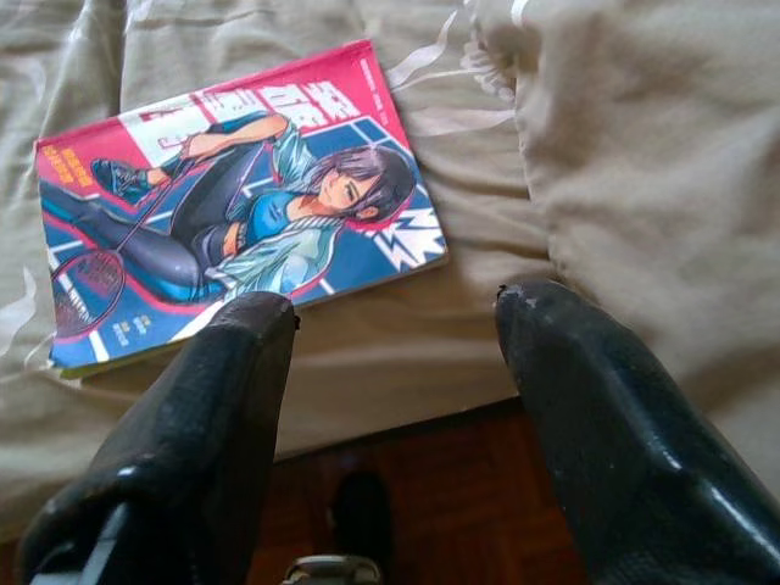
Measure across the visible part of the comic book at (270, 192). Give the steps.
True size ≈ 20.2 cm
Opposite edges: (49, 261), (409, 149)
Size in pixels = √((409 − 49)² + (261 − 149)²) = 377 px
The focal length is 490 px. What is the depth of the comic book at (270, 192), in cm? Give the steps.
Distance from the camera = focal length × true size ÷ size in pixels = 490 × 20.2 ÷ 377 = 26.3 cm
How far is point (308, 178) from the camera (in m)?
0.26
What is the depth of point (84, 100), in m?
0.28
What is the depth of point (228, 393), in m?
0.06
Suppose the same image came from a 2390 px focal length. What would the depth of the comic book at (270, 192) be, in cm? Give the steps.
Distance from the camera = focal length × true size ÷ size in pixels = 2390 × 20.2 ÷ 377 = 128.1 cm
